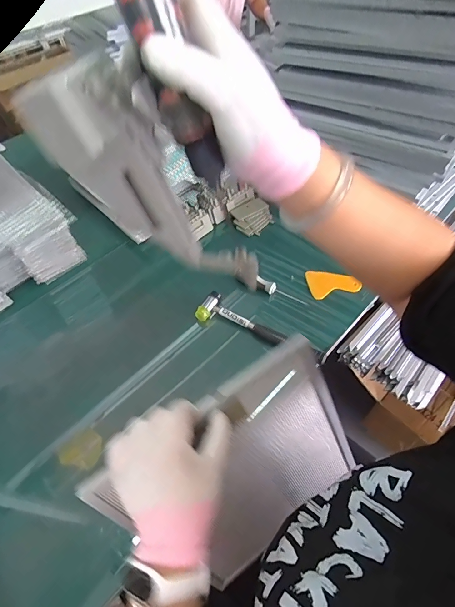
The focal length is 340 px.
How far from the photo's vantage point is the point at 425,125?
0.53 metres

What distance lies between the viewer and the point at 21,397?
96.9cm

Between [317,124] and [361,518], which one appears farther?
[317,124]

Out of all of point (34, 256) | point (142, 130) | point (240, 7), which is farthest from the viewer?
point (240, 7)

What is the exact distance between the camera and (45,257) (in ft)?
2.20

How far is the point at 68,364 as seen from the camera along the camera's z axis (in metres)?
1.03

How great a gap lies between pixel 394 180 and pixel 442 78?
158 millimetres

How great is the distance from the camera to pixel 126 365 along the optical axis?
42.54 inches

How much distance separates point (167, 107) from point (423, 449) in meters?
0.34

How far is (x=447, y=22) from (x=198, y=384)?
1.967 feet

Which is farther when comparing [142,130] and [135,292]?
[135,292]

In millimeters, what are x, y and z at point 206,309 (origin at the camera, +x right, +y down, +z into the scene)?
(-40, 12, 634)

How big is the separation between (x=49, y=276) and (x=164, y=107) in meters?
0.58

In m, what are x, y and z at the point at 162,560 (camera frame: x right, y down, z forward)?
(-0.056, 0.221, 0.295)

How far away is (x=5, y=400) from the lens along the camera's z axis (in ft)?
3.11

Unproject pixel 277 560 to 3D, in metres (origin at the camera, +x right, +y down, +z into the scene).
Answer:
(0.043, 0.222, 0.295)

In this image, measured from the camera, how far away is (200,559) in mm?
299

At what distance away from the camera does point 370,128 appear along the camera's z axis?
0.57m

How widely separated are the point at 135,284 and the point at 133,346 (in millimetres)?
230

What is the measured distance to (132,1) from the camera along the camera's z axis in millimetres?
196

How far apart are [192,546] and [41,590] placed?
0.82 m

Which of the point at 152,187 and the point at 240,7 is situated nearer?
the point at 152,187

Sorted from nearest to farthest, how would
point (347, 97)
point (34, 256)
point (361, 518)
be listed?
point (361, 518)
point (347, 97)
point (34, 256)
